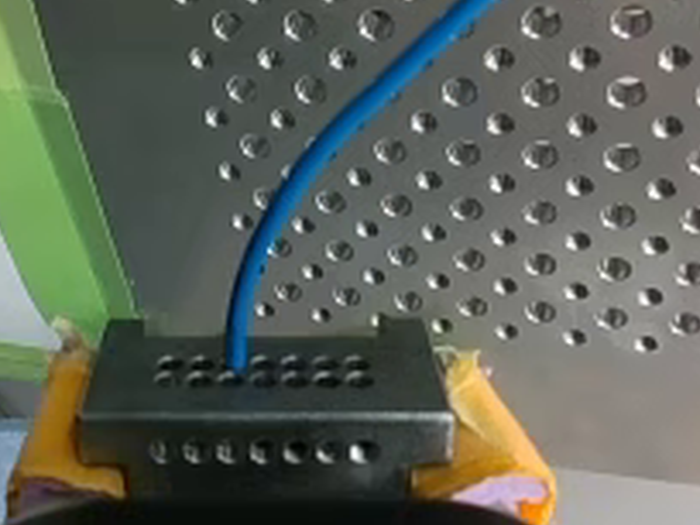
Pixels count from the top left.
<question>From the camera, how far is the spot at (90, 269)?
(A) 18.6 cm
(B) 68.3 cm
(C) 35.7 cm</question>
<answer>C</answer>
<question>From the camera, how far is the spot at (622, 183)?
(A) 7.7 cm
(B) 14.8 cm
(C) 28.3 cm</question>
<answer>C</answer>
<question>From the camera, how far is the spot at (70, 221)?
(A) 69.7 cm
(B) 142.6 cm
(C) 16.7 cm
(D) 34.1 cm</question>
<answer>D</answer>
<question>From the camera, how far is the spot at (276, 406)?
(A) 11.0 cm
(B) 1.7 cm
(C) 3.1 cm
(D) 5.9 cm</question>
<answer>A</answer>
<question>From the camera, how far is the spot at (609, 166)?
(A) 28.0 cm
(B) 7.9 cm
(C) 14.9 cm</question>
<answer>A</answer>
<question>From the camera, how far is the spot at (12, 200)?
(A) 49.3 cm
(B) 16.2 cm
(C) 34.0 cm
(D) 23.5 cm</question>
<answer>C</answer>
